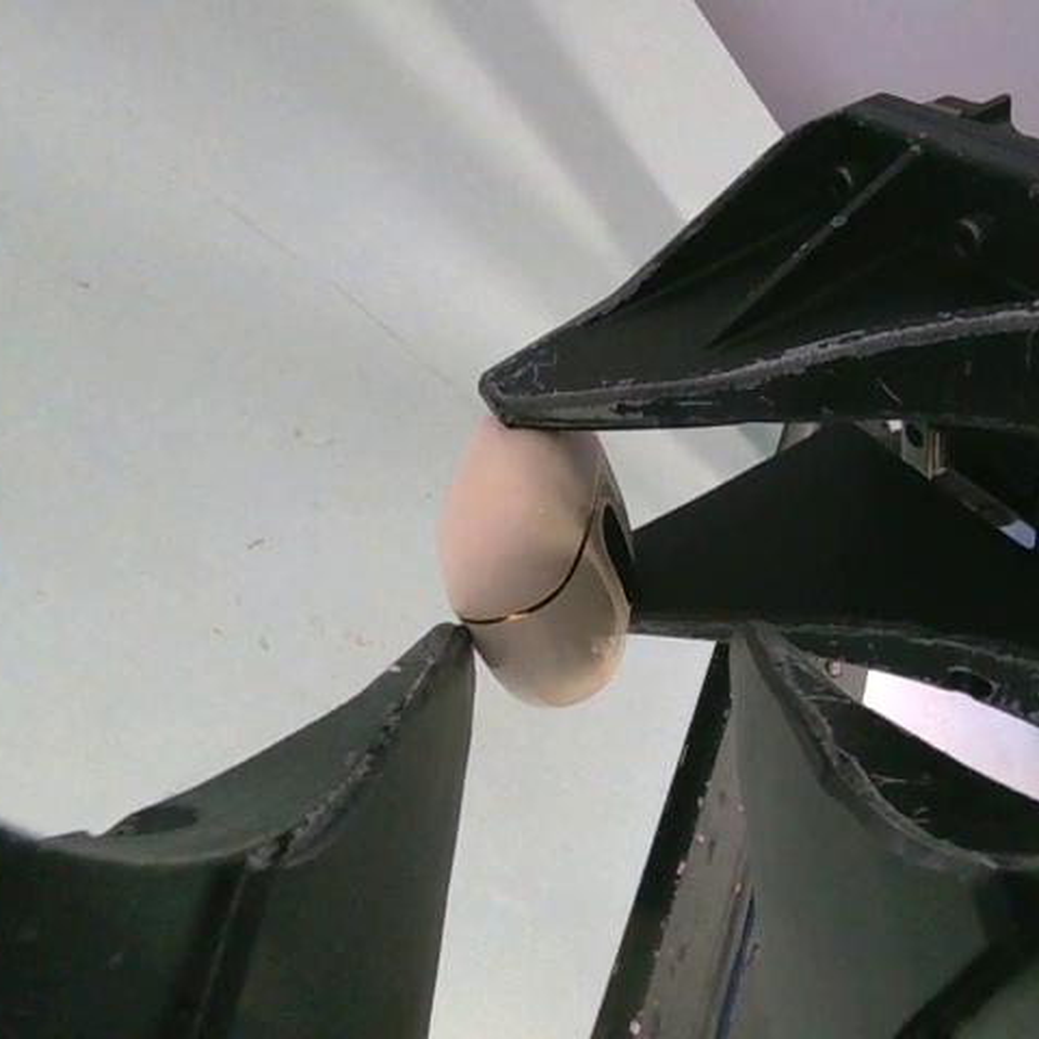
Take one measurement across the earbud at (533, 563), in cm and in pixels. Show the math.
Actual size ≈ 4.4 cm
Edge pixels: (528, 702), (539, 431)
Apparent size = √((539 − 528)² + (702 − 431)²) = 271 px
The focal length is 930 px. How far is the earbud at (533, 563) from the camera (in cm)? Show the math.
Distance from the camera = focal length × actual size / apparent size = 930 × 4.4 / 271 = 15.1 cm
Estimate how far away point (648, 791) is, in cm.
46.8
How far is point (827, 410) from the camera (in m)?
0.136
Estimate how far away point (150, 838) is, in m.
0.072
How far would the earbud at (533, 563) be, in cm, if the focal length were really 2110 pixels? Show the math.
Distance from the camera = focal length × actual size / apparent size = 2110 × 4.4 / 271 = 34.3 cm
